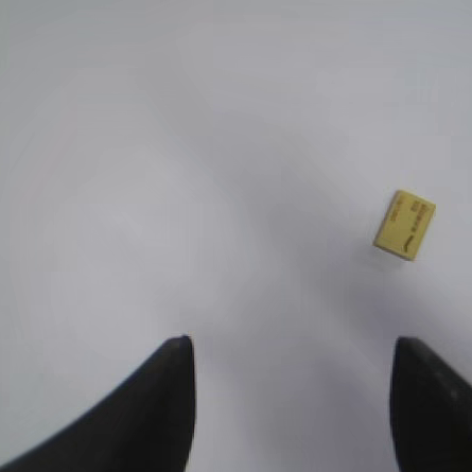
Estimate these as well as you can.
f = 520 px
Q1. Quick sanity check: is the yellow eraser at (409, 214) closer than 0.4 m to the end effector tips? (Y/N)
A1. Y

